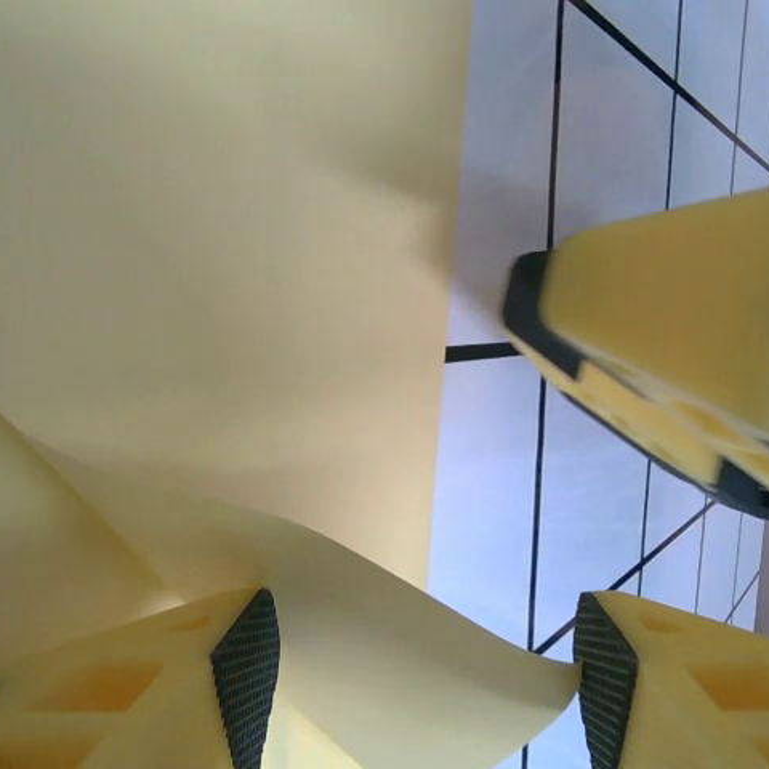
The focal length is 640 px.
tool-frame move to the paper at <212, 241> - 1.3 in to the left, 1.9 in up and 1.2 in forward
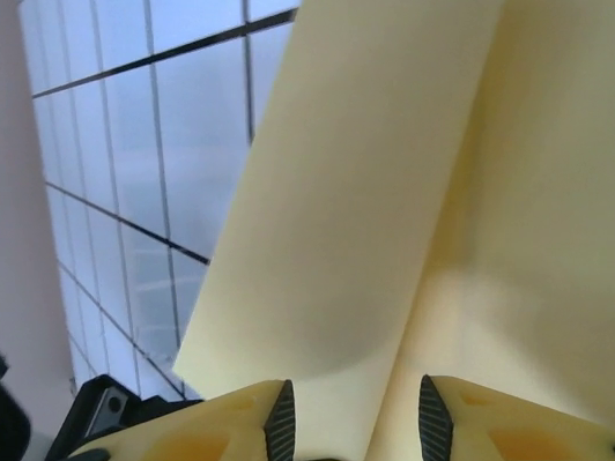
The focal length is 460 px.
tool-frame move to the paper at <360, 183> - 0.0 in to the right, 1.4 in up and 1.2 in forward
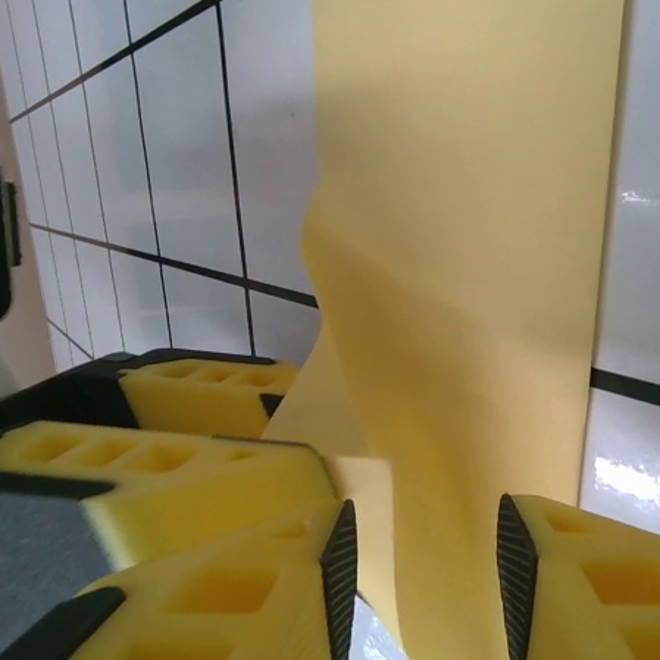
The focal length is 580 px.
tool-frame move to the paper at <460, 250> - 0.3 in to the right, 1.0 in up and 2.2 in forward
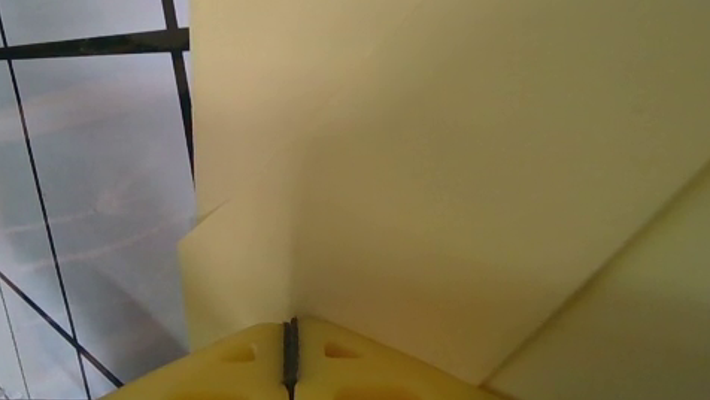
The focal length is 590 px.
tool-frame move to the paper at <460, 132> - 0.7 in to the right, 1.8 in up and 0.4 in back
